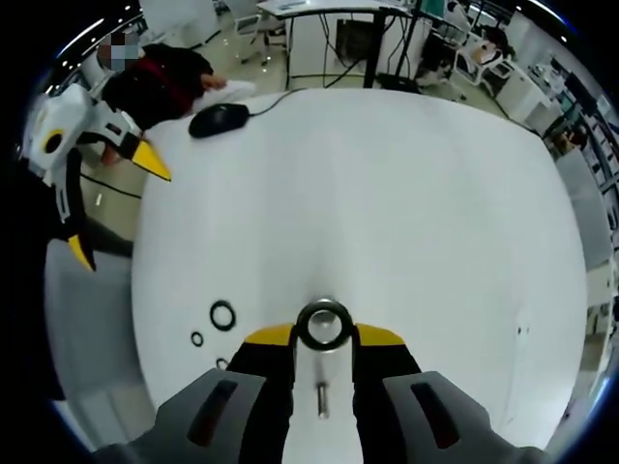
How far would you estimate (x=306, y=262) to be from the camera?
0.21m

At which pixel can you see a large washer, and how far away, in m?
[325,307], 0.127 m

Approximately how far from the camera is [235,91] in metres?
0.66

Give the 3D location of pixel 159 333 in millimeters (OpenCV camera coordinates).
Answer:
(-204, 126, 185)

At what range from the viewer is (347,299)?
20.4 centimetres

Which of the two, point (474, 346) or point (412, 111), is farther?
point (412, 111)

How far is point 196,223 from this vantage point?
0.749ft

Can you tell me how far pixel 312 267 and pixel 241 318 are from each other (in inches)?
3.77

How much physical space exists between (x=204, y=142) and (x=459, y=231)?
15.71 inches

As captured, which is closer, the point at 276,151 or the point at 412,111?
the point at 276,151

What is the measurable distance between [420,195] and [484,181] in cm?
15.3

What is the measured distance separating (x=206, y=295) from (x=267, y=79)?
6.461 feet

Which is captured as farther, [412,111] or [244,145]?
[412,111]

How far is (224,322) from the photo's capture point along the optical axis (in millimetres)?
195

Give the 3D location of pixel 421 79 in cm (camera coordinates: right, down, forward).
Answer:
(96.7, -144.9, 129.7)

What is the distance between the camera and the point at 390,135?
26.9 cm

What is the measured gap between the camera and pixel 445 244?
0.724 ft

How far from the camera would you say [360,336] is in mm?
88
